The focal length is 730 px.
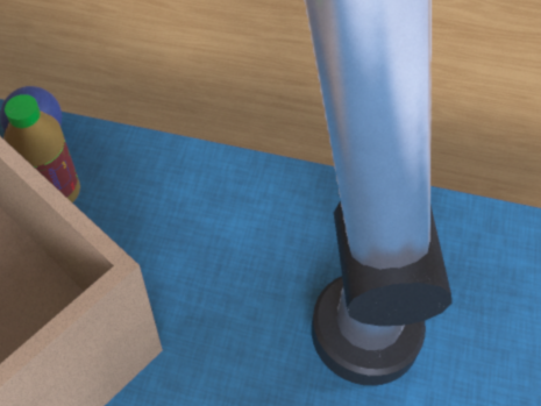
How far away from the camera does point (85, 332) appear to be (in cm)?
53.4

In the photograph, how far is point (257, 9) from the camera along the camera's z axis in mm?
967

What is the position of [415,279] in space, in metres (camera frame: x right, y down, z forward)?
(0.098, 0.052, 0.514)

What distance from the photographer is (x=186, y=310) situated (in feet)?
2.304

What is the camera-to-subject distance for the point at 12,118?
0.647 metres

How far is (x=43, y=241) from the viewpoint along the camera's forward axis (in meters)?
0.691

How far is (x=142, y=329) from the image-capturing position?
2.016 ft

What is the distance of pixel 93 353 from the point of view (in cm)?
56.7

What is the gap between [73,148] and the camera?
2.631 ft

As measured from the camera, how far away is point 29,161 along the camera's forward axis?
67.9 centimetres
